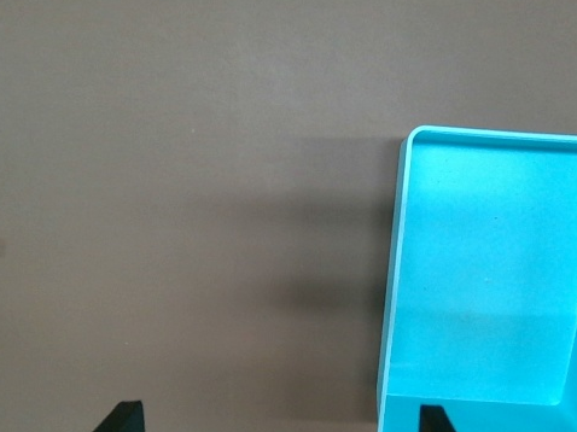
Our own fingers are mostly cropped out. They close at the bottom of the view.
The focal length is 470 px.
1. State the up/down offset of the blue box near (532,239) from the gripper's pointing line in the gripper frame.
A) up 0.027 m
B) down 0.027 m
A
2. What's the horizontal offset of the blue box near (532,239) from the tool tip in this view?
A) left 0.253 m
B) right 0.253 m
B
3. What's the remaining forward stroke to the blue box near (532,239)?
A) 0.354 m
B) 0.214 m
A
